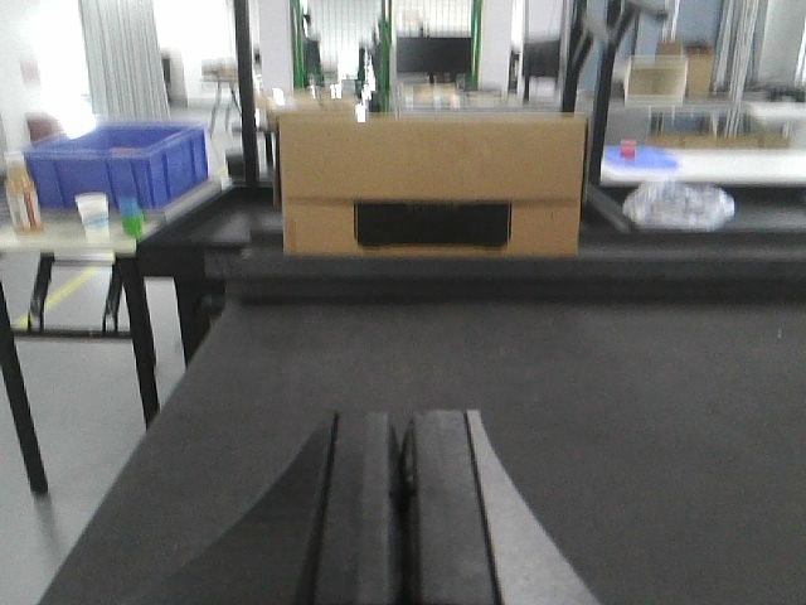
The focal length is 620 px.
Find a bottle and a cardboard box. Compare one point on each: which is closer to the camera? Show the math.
Bottle: pixel (20, 192), depth ≈ 135.9 cm
Cardboard box: pixel (469, 185), depth ≈ 93.0 cm
Compare the depths: 93.0 < 135.9
Closer to the camera: cardboard box
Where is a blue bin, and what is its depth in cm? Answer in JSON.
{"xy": [153, 163], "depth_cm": 146.6}
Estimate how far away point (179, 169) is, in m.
1.609
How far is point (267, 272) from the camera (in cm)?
93.6
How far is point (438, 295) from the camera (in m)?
0.966
